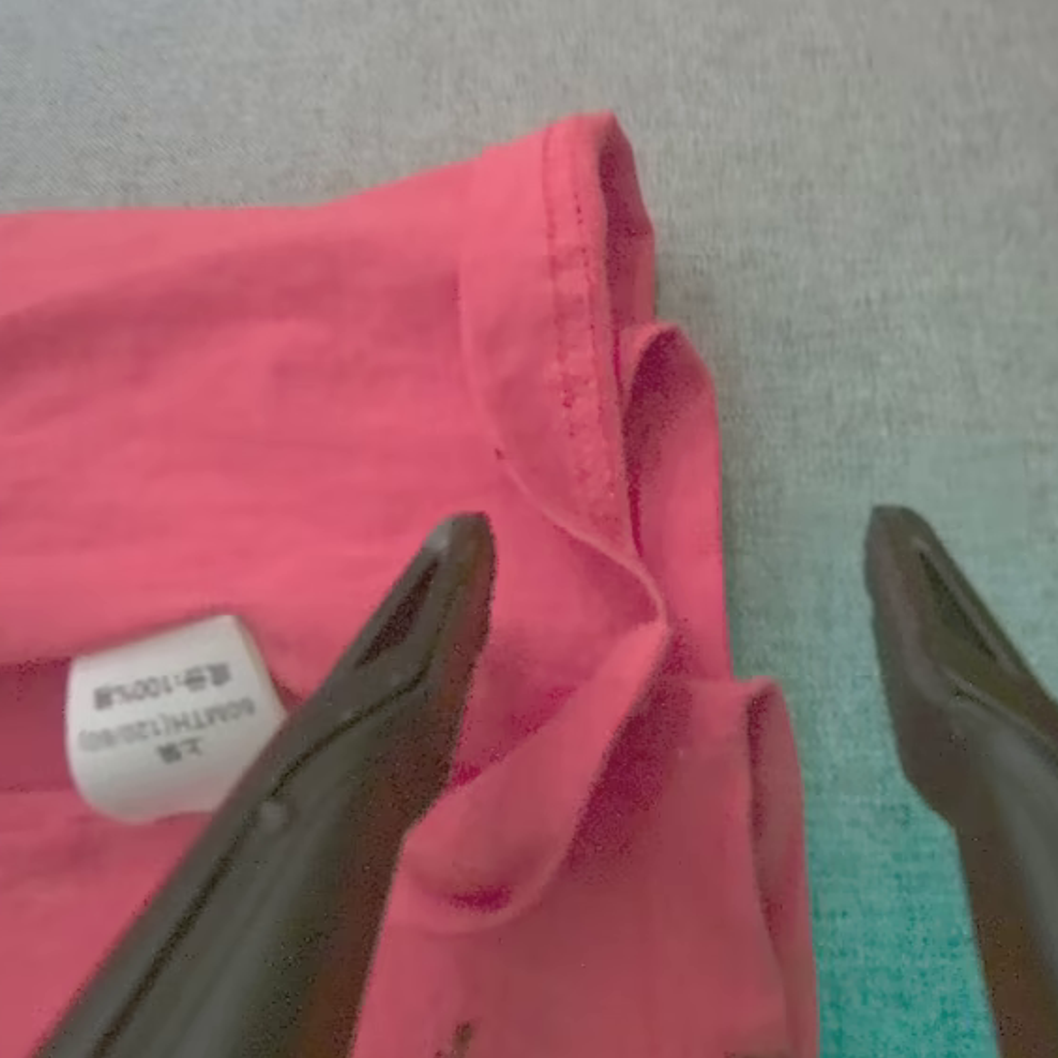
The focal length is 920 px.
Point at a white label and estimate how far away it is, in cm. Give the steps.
Pixel: (175, 715)
Edge pixels: (68, 756), (276, 693)
Size in the image = sqrt((276 - 68)^2 + (756 - 693)^2) = 217 px
Physical size: about 2.5 cm
Depth = focal length * physical size / size in the image = 920 * 2.5 / 217 = 10.6 cm
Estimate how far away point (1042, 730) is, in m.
0.08
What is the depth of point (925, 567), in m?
0.09
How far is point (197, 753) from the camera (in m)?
0.11
